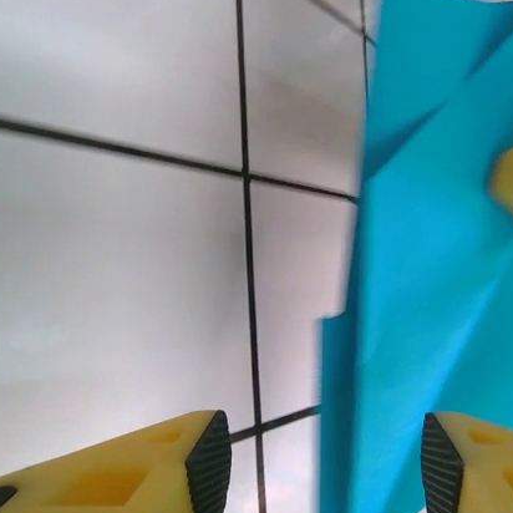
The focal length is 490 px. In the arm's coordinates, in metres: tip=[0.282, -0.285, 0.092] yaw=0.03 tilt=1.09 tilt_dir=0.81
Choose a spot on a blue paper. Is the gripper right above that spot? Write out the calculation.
Blue paper: pixel (468, 319)
Where the gripper would land: (96, 407)
Error right in the image ≈ 0.063 m
Error up in the image ≈ 0.025 m
Image right, in the arm's axes = (cos(yaw), sin(yaw)) = (cos(0.03), sin(0.03)) = (1.000, 0.030)
Image up, in the arm's axes = (-sin(yaw), cos(yaw)) = (-0.030, 1.000)
Move = error right × image right + error up × image up = 0.063 × (1.000, 0.030) + 0.025 × (-0.030, 1.000) = (0.062, 0.027) m
New position = tip + move = (0.282, -0.285) + (0.062, 0.027) = (0.344, -0.258) m
Length of the move = √(0.062² + 0.027²) = 0.068 m
Lined up (within 0.02 m)? 0.068 ≥ 0.02, so no
